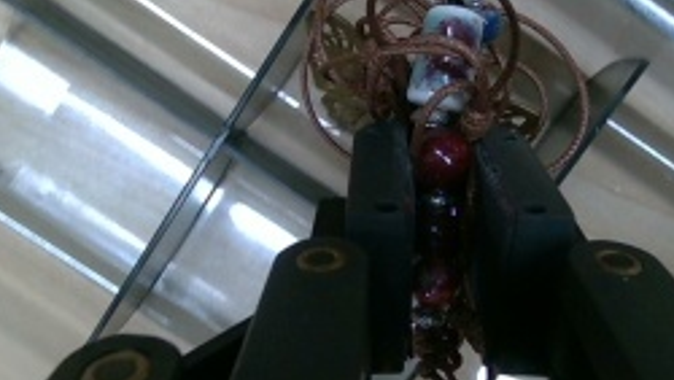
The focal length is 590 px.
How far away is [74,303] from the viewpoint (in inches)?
6.19

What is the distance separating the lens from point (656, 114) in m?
0.129

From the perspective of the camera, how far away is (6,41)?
143 millimetres

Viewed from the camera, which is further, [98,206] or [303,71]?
[98,206]

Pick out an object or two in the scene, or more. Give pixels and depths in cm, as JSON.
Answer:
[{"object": "box", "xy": [47, 68], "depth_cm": 14.4}, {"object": "divider", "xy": [262, 79], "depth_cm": 13.5}]

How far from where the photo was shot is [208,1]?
0.444ft

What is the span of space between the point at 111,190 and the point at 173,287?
29 millimetres

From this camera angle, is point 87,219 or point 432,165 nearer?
point 432,165

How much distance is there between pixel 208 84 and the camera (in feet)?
0.459

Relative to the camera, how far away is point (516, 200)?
7.6 cm

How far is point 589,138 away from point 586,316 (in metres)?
0.078

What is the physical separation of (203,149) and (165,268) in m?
0.032

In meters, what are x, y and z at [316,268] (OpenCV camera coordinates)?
(-0.002, 0.009, 0.072)

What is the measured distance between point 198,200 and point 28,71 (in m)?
0.051

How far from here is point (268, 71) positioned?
0.442 ft

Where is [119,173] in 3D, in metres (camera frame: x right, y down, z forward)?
(-0.052, -0.004, 0.148)

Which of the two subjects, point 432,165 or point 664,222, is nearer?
point 432,165

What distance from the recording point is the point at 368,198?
7.9 cm
